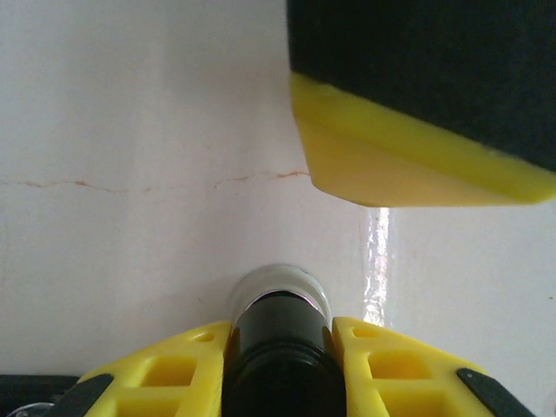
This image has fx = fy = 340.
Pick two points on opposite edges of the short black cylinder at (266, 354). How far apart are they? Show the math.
Physical size ≈ 2.4 cm
Edges: (226, 354), (334, 354)
Apparent size = 334 − 226 = 108 px
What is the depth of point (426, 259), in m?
0.135
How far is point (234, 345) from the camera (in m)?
0.077
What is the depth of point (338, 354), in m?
0.075
